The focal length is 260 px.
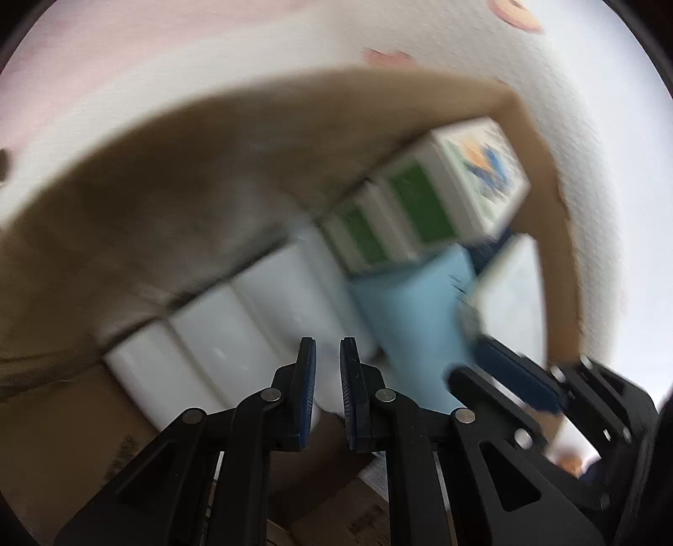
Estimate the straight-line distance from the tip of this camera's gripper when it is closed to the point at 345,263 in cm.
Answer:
6.2

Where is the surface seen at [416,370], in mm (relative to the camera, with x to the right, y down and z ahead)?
(44, 47, 125)

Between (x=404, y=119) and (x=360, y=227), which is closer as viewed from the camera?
(x=404, y=119)

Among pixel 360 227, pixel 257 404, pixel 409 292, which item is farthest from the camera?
pixel 360 227

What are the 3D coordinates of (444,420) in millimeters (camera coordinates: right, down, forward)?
(35, 44, 66)

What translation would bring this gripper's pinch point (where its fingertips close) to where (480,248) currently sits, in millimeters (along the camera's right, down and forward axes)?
(88, -53, 4)

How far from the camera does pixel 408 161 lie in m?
0.10

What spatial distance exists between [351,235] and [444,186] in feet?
0.23

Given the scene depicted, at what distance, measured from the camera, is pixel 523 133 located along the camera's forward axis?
0.11m

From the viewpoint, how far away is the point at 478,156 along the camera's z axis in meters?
0.10

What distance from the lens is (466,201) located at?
0.10 metres

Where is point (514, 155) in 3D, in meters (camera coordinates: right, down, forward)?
(0.120, -0.083, 0.124)

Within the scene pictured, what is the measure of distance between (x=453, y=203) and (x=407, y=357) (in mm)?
80

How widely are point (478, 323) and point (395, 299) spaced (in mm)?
49

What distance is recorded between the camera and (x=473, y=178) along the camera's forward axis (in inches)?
3.60

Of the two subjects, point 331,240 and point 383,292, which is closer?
point 383,292

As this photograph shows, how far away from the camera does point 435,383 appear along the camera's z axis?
0.13m

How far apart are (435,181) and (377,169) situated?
30mm

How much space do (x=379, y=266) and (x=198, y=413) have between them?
0.12 meters

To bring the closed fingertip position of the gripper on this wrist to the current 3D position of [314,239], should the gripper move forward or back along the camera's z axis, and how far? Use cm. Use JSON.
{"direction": "forward", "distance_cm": 3.3}

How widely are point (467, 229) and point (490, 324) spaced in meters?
0.05

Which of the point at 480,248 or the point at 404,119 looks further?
the point at 480,248

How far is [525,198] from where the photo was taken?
135 mm

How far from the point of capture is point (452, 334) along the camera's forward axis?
0.12 m

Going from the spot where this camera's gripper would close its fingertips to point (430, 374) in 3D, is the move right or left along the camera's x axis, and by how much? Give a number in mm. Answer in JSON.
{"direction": "right", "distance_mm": 54}

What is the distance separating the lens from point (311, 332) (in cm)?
15.9

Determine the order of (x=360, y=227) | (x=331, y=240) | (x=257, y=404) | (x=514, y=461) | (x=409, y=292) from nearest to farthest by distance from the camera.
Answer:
(x=514, y=461) → (x=257, y=404) → (x=409, y=292) → (x=360, y=227) → (x=331, y=240)
